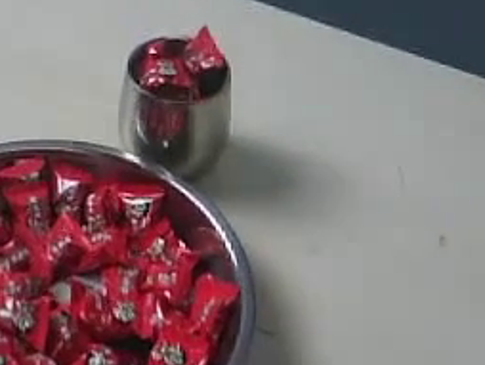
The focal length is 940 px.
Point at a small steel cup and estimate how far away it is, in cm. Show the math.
Pixel: (180, 136)
Edges: (122, 91), (228, 132)
Span in the image = sqrt((228 - 122)**2 + (132 - 91)**2) = 114 px
Actual span ~ 7.3 cm
Distance from the camera = focal length * actual span / span in the image = 940 * 7.3 / 114 = 60.2 cm
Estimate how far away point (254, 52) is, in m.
0.726
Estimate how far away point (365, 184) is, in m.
0.634
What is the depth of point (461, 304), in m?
0.568
